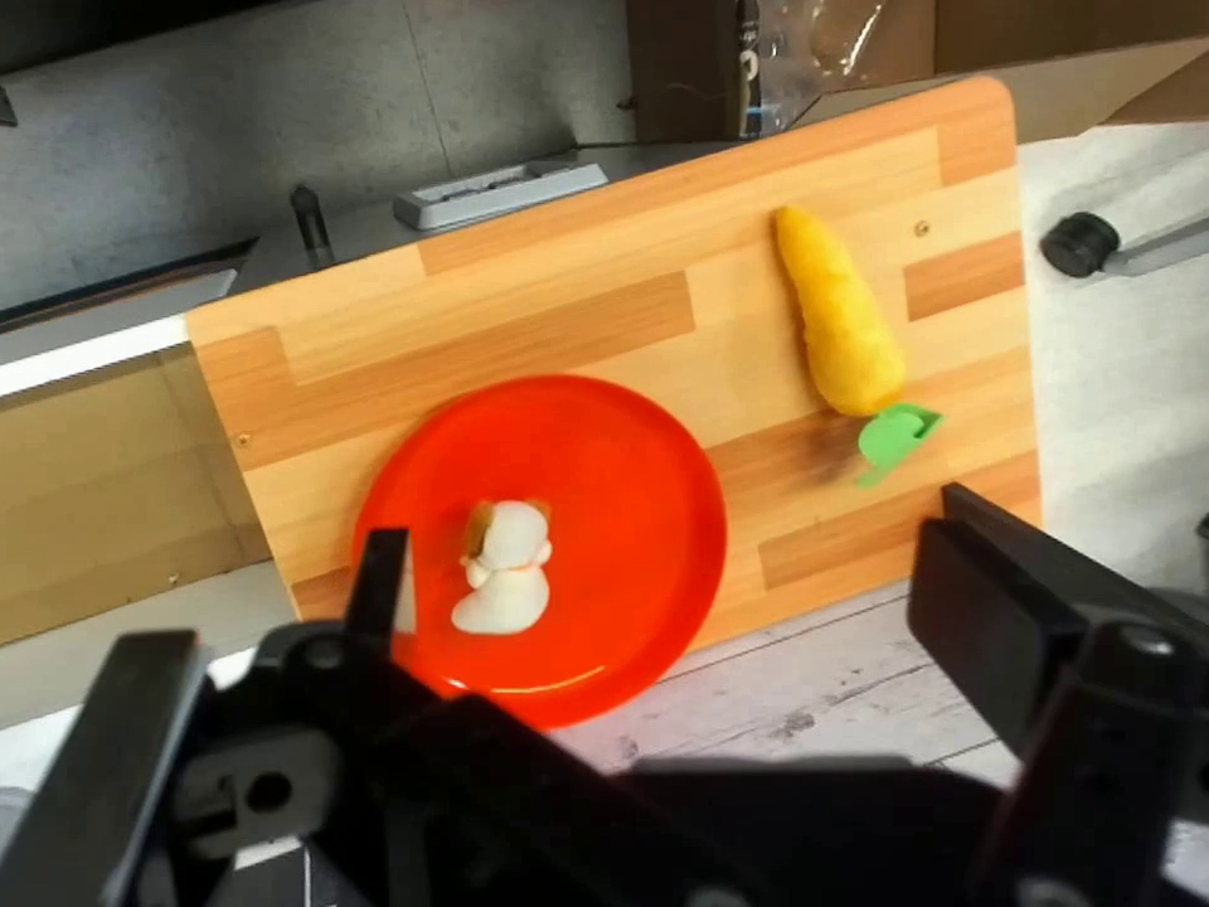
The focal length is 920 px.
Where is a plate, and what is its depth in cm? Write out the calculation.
Pixel: (637, 530)
Edge pixels: (375, 477), (710, 607)
Span in pixels = √((710 − 375)² + (607 − 477)²) = 359 px
Physical span ≈ 17.1 cm
Depth = focal length × physical span / span in pixels = 920 × 17.1 / 359 = 43.8 cm
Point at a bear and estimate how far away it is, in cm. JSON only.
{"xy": [508, 572], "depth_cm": 44.0}
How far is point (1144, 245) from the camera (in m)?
1.051
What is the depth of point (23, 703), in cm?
50.3
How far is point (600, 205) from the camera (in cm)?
41.5
